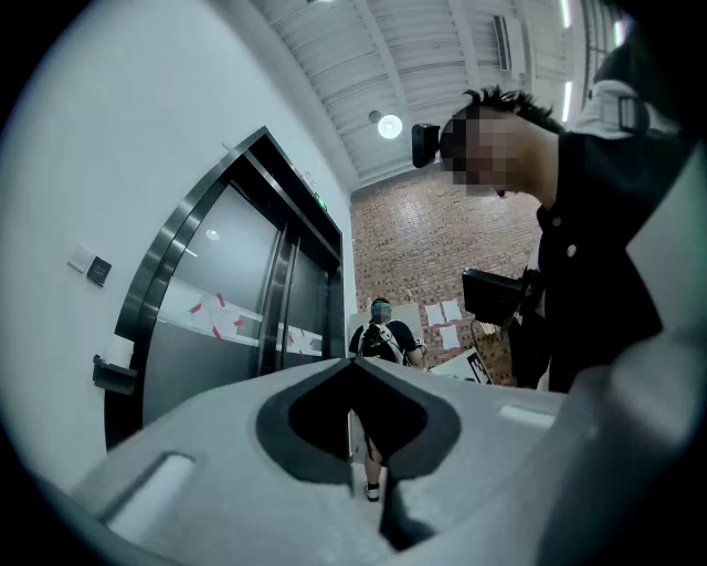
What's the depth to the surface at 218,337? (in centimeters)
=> That's 84.2 cm.
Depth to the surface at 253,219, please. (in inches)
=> Around 54.6 in.
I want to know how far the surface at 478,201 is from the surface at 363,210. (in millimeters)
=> Looks like 2623 mm.
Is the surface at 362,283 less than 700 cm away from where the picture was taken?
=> Yes.
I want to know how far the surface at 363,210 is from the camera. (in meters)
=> Roughly 3.965 m from the viewpoint.
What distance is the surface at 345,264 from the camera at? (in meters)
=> The depth is 2.716 m.
